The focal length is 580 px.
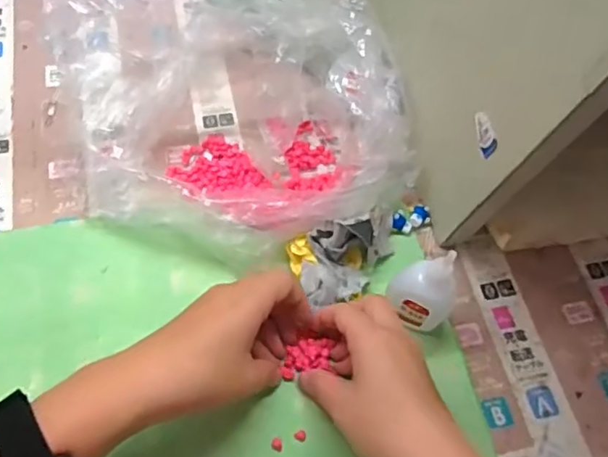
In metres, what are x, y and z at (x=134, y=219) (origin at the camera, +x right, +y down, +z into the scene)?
(-0.131, -0.009, 0.433)

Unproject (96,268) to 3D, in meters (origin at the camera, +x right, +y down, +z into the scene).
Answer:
(-0.159, 0.029, 0.433)

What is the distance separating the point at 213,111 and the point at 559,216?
11.95 inches

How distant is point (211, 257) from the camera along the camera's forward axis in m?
0.446

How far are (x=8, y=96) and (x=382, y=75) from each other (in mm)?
326

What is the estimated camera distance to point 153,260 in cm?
44.4

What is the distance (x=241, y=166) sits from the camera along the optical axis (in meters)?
0.479

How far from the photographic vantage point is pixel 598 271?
503 millimetres

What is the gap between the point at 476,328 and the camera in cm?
46.6

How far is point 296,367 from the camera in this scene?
0.423m

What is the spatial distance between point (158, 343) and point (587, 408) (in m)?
0.315

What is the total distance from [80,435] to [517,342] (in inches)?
12.69

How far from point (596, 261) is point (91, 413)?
0.410m

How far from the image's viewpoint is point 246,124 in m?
0.500

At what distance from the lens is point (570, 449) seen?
439 mm

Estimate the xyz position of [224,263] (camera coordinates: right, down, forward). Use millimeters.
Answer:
(-63, 24, 442)

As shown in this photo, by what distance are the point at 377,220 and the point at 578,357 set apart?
18.1 centimetres

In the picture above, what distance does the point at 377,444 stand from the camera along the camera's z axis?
0.342 metres
